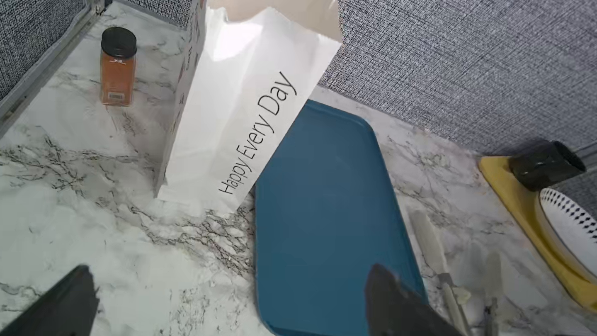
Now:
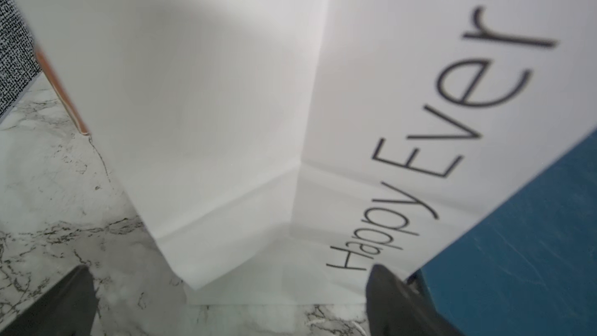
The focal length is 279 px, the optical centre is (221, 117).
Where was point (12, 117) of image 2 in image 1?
[54, 79]
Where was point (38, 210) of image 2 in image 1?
[78, 140]
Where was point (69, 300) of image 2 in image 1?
on the gripper
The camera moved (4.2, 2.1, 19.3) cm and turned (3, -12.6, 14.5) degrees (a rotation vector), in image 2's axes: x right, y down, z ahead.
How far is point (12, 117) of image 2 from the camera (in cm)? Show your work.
Match in image 1: (54, 79)
Lens distortion: small
Without the rotation = (54, 79) rotated by (-3, 12.6, -14.5) degrees = (127, 128)
Disparity in x = 127 - 12 = 115 px
Pixels from centre = 127 - 221 = -94 px
Depth = (focal length * move right - pixels from centre * move ahead) / disparity = (279 * 4.2 - (-94) * 19.3) / 115 = (1171.8 - (-1814.2)) / 115 = 2986 / 115 = 26.0 cm
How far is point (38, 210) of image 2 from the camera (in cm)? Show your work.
Match in image 1: (78, 140)
Lens distortion: small
Without the rotation = (78, 140) rotated by (-3, 12.6, -14.5) degrees = (158, 178)
Disparity in x = 158 - 38 = 120 px
Pixels from centre = 158 - 221 = -63 px
Depth = (focal length * move right - pixels from centre * move ahead) / disparity = (279 * 4.2 - (-63) * 19.3) / 120 = (1171.8 - (-1215.9)) / 120 = 2387.7 / 120 = 19.9 cm
